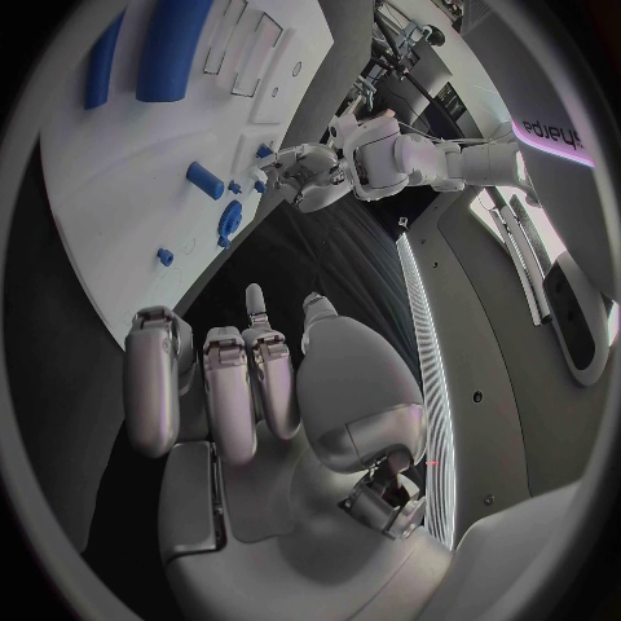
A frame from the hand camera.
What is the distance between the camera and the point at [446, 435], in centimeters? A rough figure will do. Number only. 87
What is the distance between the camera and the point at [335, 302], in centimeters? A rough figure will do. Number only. 99
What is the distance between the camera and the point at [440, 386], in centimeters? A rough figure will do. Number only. 110
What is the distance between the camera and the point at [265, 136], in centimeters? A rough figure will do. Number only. 22
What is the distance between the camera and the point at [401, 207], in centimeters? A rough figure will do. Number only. 247
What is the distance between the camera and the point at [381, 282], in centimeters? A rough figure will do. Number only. 152
